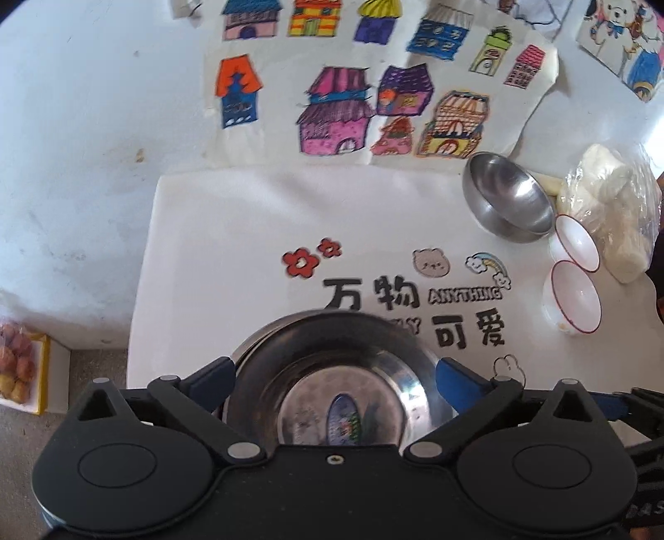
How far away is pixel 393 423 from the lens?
0.687 feet

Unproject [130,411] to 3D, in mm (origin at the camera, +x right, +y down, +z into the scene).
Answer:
(-57, 35, 68)

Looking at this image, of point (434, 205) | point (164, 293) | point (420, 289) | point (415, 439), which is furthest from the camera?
point (434, 205)

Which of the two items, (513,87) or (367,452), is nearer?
(367,452)

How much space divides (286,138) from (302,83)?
67 mm

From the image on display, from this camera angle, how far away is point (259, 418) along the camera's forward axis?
0.191m

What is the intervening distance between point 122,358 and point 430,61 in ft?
3.352

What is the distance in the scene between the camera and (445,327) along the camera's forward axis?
26.3 centimetres

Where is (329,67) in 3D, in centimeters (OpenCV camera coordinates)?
(-0.5, -20.2, 23.4)

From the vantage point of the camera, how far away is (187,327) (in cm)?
23.0

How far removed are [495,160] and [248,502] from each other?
15.70 inches

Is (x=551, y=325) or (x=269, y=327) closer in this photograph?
(x=269, y=327)

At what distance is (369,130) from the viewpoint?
0.307 m

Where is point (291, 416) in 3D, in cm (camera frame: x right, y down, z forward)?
(-3.0, 9.1, 20.2)

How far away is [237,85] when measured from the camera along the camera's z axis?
0.233m

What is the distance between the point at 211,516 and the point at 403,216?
31.4cm

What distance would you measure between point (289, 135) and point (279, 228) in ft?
0.348

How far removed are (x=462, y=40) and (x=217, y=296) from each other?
0.333 meters

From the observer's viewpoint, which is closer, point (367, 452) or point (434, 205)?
point (367, 452)

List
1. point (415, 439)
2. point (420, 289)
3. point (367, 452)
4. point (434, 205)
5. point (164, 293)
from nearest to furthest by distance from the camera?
1. point (367, 452)
2. point (415, 439)
3. point (164, 293)
4. point (420, 289)
5. point (434, 205)

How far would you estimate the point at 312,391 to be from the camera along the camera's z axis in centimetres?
21.3

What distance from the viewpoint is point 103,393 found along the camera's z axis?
0.077 m

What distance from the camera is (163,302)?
0.236 m
